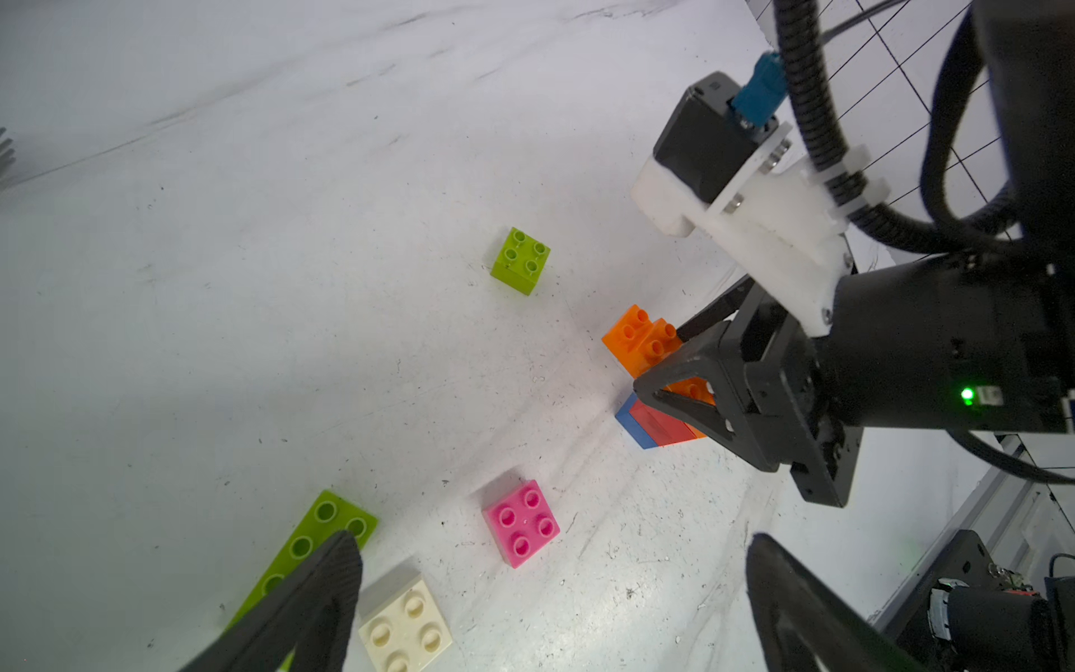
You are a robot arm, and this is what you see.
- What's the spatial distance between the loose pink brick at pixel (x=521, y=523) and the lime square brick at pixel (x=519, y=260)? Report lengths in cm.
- Around 15.4cm.
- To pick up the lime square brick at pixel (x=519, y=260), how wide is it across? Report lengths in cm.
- About 3.2cm.
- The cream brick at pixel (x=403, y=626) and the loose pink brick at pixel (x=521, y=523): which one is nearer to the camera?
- The cream brick is in front.
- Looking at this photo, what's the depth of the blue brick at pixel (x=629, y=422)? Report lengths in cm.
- Approximately 26.0cm.
